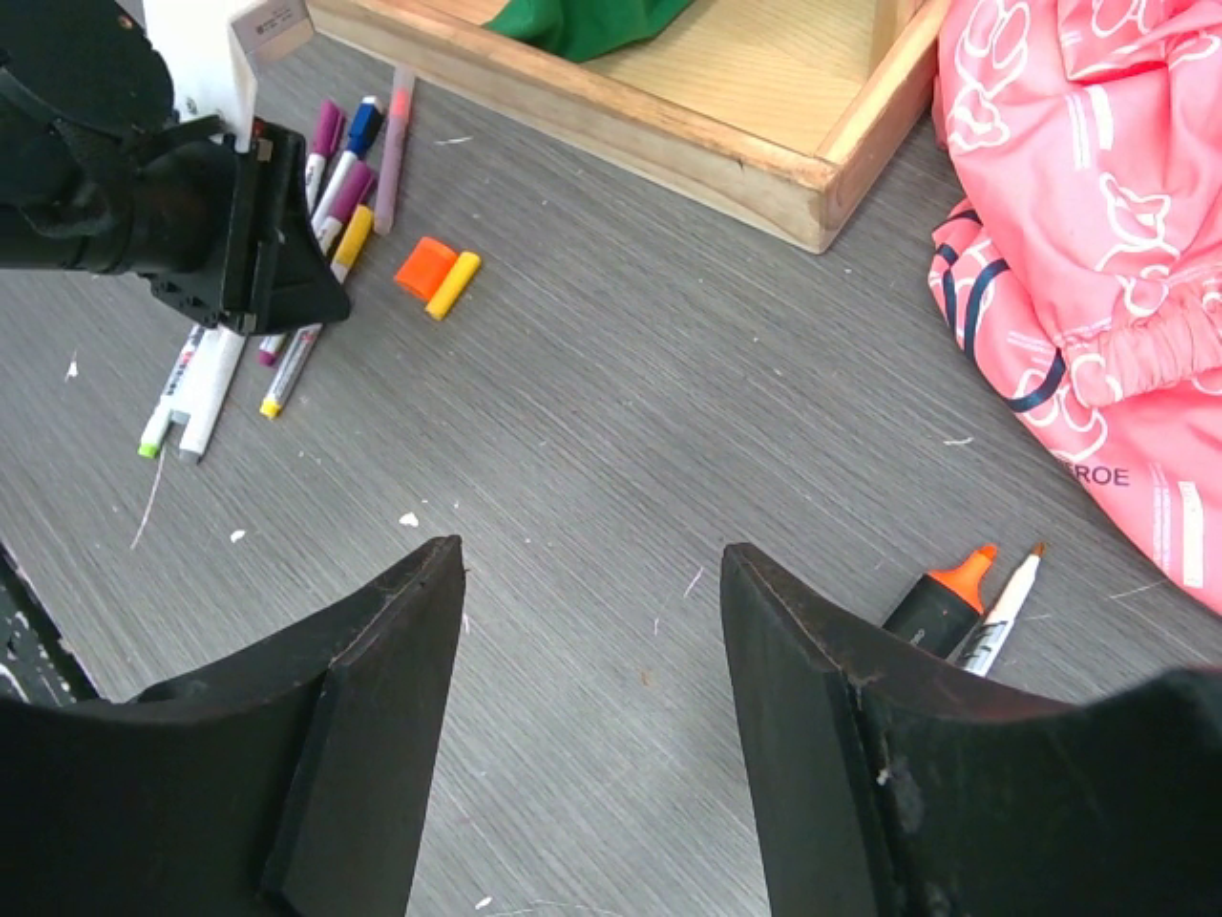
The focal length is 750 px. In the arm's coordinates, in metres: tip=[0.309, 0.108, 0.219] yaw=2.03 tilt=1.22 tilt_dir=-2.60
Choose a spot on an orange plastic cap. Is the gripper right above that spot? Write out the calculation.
Orange plastic cap: at (422, 276)
Spot straight below the gripper: (692, 657)
Gap right in the picture ≈ -0.143 m
Gap up in the picture ≈ 0.212 m
Picture right, in the arm's axes = (cos(yaw), sin(yaw)) = (cos(2.03), sin(2.03)) = (-0.443, 0.896)
Picture up, in the arm's axes = (-sin(yaw), cos(yaw)) = (-0.896, -0.443)
Move = gap right × picture right + gap up × picture up = -0.143 × (-0.443, 0.896) + 0.212 × (-0.896, -0.443) = (-0.127, -0.222) m
New position = tip + move = (0.309, 0.108) + (-0.127, -0.222) = (0.182, -0.114) m
Length of the move = √((-0.127)² + (-0.222)²) = 0.256 m
Lined up (within 0.02 m)? 0.256 ≥ 0.02, so no
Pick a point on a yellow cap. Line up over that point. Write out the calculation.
Yellow cap: at (363, 220)
Spot straight below the gripper: (692, 657)
Gap right in the picture ≈ -0.187 m
Gap up in the picture ≈ 0.260 m
Picture right, in the arm's axes = (cos(yaw), sin(yaw)) = (cos(2.03), sin(2.03)) = (-0.443, 0.896)
Picture up, in the arm's axes = (-sin(yaw), cos(yaw)) = (-0.896, -0.443)
Move = gap right × picture right + gap up × picture up = -0.187 × (-0.443, 0.896) + 0.260 × (-0.896, -0.443) = (-0.150, -0.283) m
New position = tip + move = (0.309, 0.108) + (-0.150, -0.283) = (0.159, -0.175) m
Length of the move = √((-0.150)² + (-0.283)²) = 0.320 m
Already lined up (within 0.02 m)? 0.320 ≥ 0.02, so no
